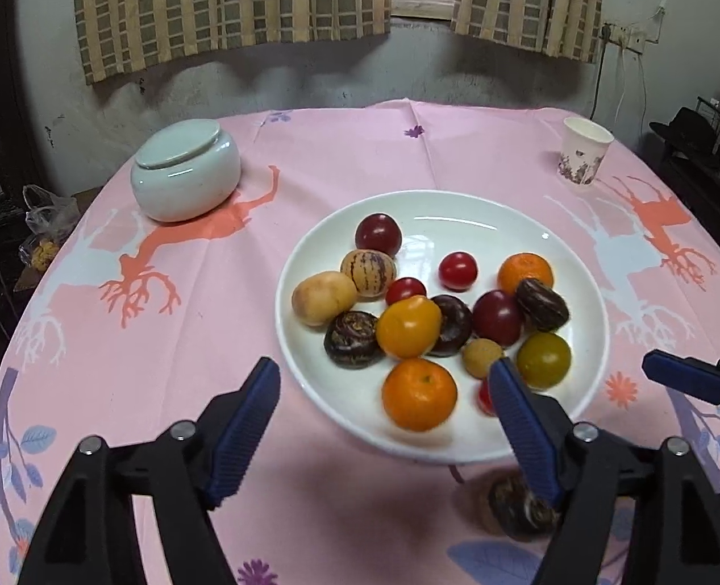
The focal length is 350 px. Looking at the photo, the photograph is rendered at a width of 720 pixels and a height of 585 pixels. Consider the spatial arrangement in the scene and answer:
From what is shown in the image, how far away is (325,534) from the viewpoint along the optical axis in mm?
171

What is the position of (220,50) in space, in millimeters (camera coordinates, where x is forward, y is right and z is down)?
(758, -411, -671)

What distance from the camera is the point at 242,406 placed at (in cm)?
9.1

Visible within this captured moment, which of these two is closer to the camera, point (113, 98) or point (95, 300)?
point (95, 300)

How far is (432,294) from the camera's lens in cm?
28.1

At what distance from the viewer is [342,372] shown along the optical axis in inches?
9.22

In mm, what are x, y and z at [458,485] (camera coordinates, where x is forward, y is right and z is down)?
(186, 59, 120)

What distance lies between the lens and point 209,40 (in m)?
0.703

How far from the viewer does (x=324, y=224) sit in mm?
298

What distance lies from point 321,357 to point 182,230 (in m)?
0.230

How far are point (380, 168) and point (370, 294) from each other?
209 millimetres

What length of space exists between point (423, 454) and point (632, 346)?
0.220 m

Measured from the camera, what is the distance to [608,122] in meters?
0.911

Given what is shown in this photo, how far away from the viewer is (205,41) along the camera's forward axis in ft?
2.310

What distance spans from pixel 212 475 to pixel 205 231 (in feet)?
1.052

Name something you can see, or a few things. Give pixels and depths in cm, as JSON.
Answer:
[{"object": "dark passion fruit", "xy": [352, 339], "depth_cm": 22.7}]

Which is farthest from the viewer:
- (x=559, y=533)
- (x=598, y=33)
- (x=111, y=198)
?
(x=598, y=33)
